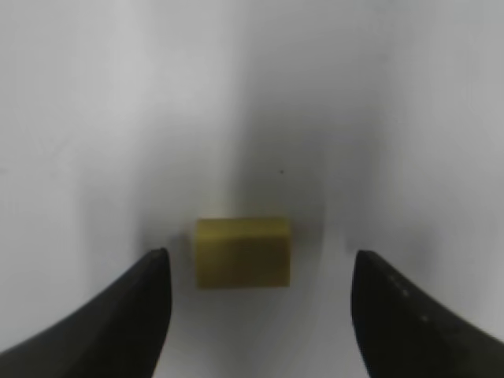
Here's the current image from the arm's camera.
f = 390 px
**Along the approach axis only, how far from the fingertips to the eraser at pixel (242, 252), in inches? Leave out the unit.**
0.3

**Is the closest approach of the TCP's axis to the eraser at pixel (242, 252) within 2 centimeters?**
Yes.

